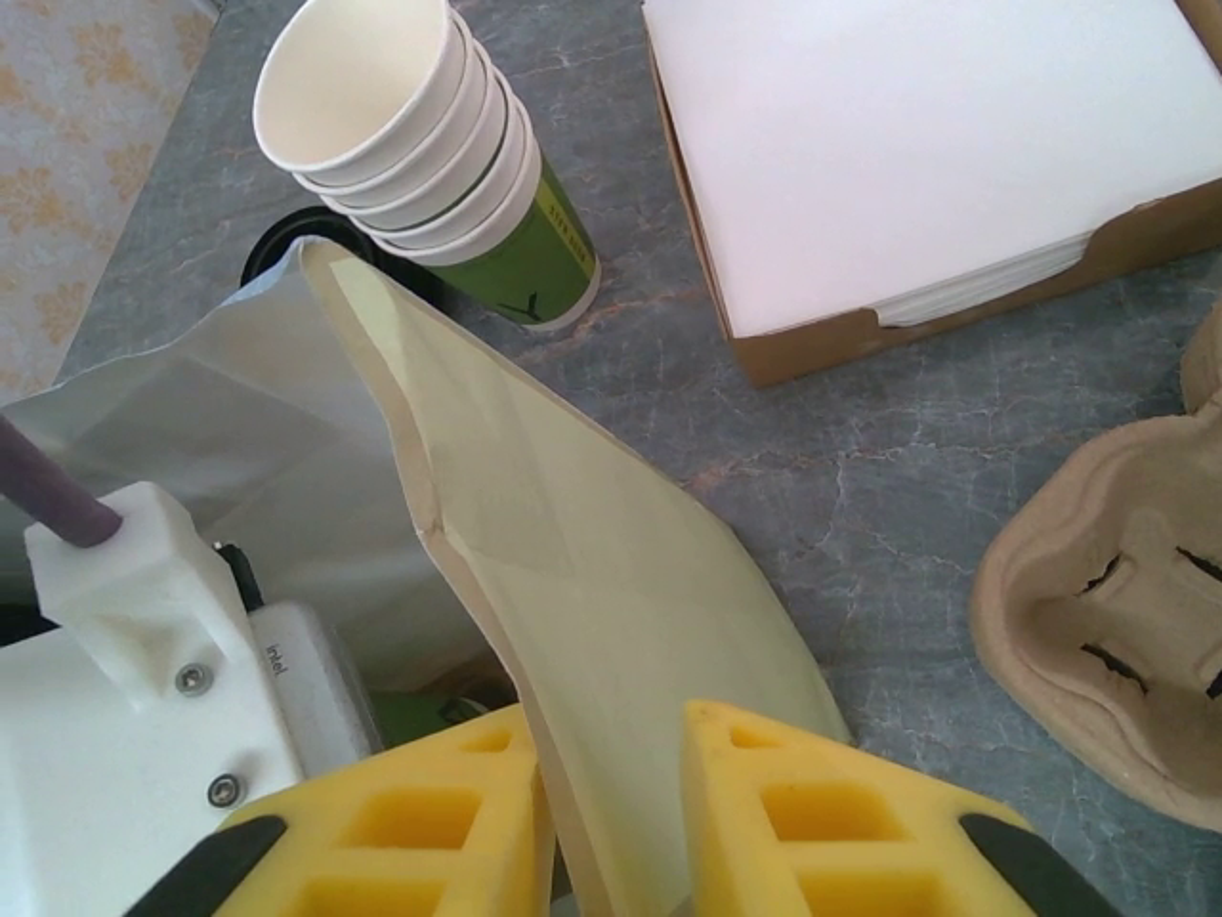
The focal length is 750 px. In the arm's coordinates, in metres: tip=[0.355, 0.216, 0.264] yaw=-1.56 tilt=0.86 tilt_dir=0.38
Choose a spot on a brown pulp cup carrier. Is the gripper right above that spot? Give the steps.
Brown pulp cup carrier: at (1096, 600)
Going straight down, the gripper lands at: (621, 733)
Offset right in the image: about 0.091 m
Offset up in the image: about 0.037 m
Image right, in the arm's axes = (cos(yaw), sin(yaw)) = (cos(-1.56), sin(-1.56)) = (0.011, -1.000)
Image up, in the arm's axes = (-sin(yaw), cos(yaw)) = (1.000, 0.011)
Move = offset right * image right + offset up * image up = 0.091 * (0.011, -1.000) + 0.037 * (1.000, 0.011) = (0.038, -0.091) m
New position = tip + move = (0.355, 0.216) + (0.038, -0.091) = (0.393, 0.125) m
Length of the move = sqrt(0.038^2 + (-0.091)^2) = 0.099 m
Lined up (within 0.02 m)? 0.099 >= 0.02, so no
